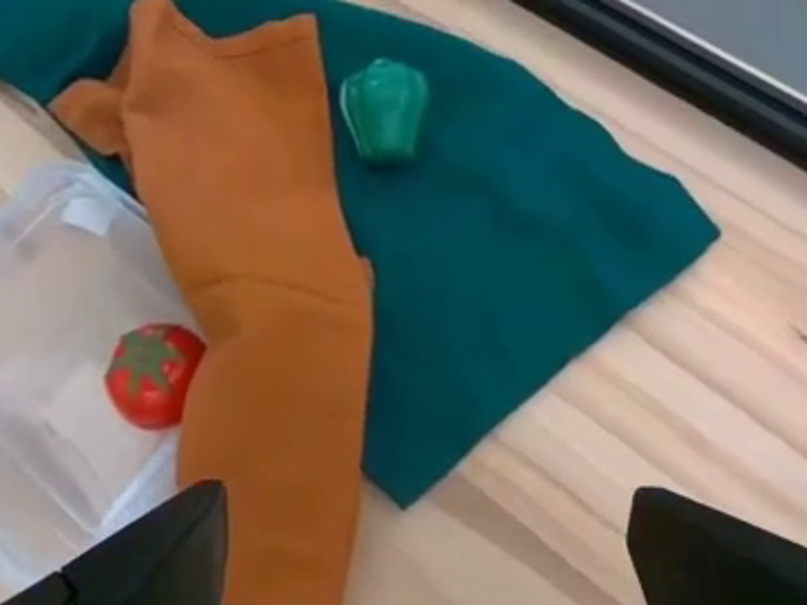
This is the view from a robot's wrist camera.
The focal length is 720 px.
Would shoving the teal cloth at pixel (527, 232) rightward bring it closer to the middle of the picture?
No

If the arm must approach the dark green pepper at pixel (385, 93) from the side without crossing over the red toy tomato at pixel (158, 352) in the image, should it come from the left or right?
Right

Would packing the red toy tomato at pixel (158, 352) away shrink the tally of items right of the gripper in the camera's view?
No

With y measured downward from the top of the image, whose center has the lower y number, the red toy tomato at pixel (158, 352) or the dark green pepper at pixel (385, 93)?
The dark green pepper

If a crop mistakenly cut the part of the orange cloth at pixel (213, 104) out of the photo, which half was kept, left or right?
Right

